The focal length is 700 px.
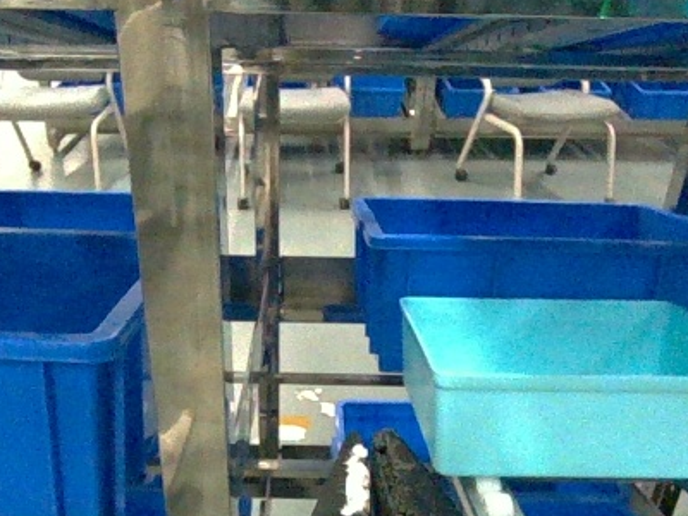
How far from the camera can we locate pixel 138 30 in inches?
11.28

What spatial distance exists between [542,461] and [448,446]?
8.4cm

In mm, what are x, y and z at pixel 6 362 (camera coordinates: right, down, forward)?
(-213, 65, 423)

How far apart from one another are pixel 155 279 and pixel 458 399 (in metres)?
0.336

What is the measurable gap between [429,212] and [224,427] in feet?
2.652

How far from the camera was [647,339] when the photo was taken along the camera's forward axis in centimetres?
82.5

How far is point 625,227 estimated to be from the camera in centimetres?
114.6

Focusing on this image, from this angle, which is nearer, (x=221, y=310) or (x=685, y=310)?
(x=221, y=310)

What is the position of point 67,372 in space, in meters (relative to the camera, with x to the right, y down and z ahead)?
(-0.175, 0.073, 0.429)

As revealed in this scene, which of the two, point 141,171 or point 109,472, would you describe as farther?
point 109,472

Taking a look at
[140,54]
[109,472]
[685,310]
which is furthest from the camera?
[685,310]

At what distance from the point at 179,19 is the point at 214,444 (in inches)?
8.40

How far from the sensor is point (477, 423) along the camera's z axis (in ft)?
1.954

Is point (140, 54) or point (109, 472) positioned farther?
point (109, 472)

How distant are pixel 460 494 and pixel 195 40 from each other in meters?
0.491

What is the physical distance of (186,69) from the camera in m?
0.295

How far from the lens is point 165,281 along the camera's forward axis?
13.04 inches

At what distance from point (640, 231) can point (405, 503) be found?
114.5 cm

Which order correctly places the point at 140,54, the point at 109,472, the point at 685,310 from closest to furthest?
1. the point at 140,54
2. the point at 109,472
3. the point at 685,310

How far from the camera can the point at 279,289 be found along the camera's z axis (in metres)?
1.142

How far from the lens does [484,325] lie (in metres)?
0.810

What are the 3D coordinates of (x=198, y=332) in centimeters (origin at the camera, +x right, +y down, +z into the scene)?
(-7.3, 3.7, 34.2)

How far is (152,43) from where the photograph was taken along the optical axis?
28.9 centimetres
